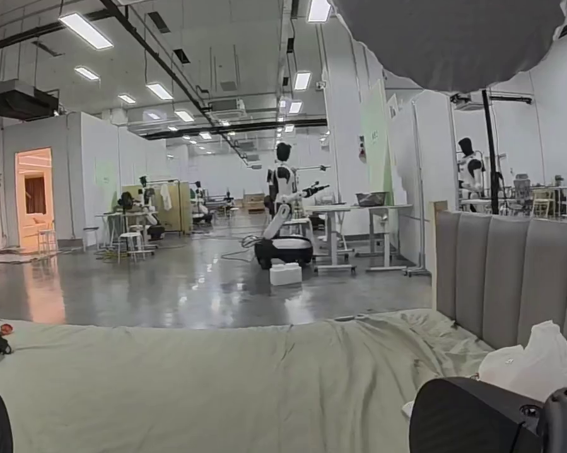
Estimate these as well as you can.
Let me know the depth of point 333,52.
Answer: 6.18 m.
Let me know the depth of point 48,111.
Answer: 6.37 m.
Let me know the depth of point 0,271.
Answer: 4.48 m.
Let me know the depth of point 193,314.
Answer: 2.89 m.
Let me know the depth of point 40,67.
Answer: 6.13 m.
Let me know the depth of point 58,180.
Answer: 6.51 m.
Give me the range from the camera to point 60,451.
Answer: 0.49 m.
